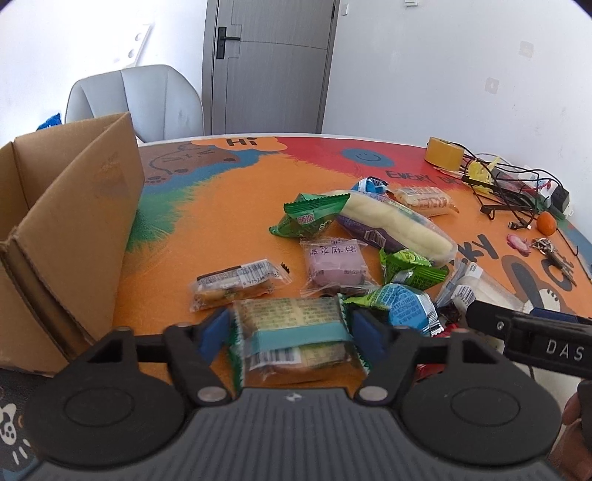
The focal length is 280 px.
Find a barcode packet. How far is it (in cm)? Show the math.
Pixel: (238, 285)
Opposite edges: (192, 295), (286, 271)
Size in pixels = sqrt((286 - 192)^2 + (295 - 271)^2) = 97 px
True size: about 6.0 cm
Distance = focal length * true size / size in pixels = 280 * 6.0 / 97 = 17.3 cm
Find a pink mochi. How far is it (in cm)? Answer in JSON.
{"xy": [335, 265], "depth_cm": 17.5}
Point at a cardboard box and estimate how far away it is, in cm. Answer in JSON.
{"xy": [70, 229], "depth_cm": 9.3}
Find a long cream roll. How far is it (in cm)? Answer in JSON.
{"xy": [396, 222], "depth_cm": 20.9}
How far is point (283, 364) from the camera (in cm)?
11.8
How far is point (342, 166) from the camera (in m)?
0.38
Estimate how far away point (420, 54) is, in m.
0.84
